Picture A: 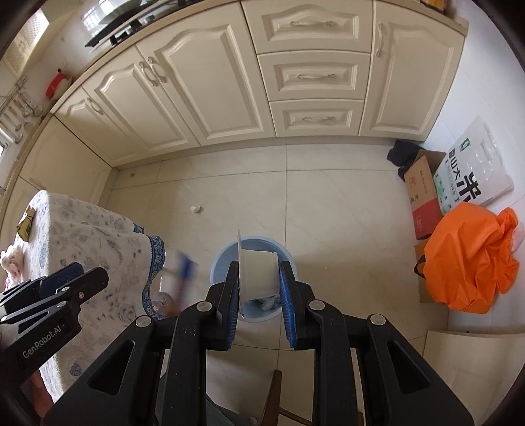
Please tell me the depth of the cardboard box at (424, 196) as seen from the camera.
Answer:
From where the picture was taken, the cardboard box at (424, 196) is about 61.2 cm away.
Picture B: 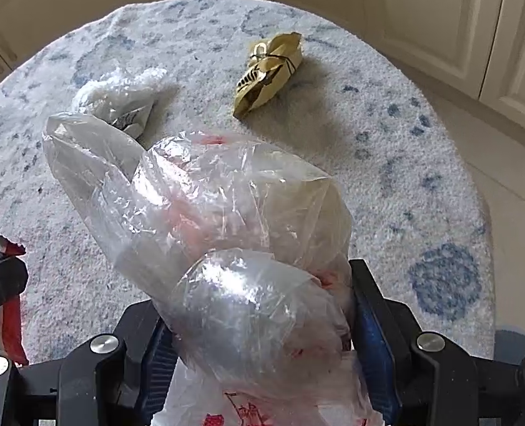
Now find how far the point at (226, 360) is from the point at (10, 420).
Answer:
The distance separating the point at (10, 420) and the point at (226, 360) is roughly 5.0 cm.
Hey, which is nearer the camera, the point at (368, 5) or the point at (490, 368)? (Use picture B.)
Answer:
Of the point at (368, 5) and the point at (490, 368), nearest the camera position is the point at (490, 368).
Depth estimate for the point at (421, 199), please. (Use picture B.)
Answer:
The distance between the camera and the point at (421, 199) comes out to 19.7 cm.
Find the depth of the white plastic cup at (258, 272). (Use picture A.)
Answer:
In camera coordinates, the white plastic cup at (258, 272) has a depth of 11.5 cm.
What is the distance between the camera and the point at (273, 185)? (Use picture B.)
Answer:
In camera coordinates, the point at (273, 185) has a depth of 9.7 cm.
